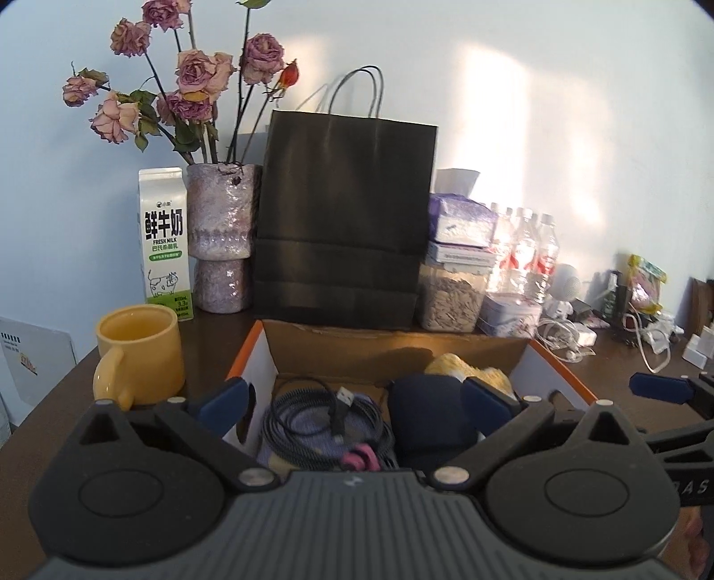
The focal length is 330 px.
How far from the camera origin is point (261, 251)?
1.622ft

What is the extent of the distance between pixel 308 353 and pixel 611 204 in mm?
777

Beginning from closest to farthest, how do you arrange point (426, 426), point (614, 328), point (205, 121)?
point (426, 426) < point (205, 121) < point (614, 328)

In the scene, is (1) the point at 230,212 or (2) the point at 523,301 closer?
(1) the point at 230,212

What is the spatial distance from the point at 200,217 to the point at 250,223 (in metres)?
0.08

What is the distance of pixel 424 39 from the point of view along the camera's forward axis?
0.48m

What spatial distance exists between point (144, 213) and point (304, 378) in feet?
1.03

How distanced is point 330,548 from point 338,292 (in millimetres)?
480

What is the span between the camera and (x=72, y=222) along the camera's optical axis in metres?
0.54

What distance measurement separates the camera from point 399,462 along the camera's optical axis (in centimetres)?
21.3

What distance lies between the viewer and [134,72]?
449 millimetres

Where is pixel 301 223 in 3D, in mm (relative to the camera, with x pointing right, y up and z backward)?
(-79, 111, -487)

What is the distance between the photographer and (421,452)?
0.21 m

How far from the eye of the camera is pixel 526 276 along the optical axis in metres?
0.61

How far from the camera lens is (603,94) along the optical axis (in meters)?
0.52

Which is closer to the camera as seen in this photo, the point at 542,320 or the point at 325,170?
the point at 325,170

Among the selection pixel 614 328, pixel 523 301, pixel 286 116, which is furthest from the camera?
pixel 614 328

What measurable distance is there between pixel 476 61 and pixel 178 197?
589 mm

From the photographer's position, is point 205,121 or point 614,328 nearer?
point 205,121

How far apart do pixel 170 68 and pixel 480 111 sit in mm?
608

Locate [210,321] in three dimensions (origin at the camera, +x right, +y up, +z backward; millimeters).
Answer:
(-226, -38, -492)

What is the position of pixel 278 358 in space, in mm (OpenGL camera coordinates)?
(-86, -68, -365)

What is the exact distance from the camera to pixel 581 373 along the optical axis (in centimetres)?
43.9
